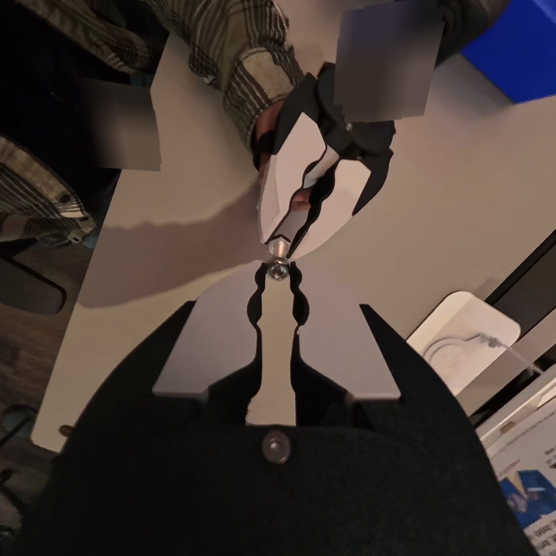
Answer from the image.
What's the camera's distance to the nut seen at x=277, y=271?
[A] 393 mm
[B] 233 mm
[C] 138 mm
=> C
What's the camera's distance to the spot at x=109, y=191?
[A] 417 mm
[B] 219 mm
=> A
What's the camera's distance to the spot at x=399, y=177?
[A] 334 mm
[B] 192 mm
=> A
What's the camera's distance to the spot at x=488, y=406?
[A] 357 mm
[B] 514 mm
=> B
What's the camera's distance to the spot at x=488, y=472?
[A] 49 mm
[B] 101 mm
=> A
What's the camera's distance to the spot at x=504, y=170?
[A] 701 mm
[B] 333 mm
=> B
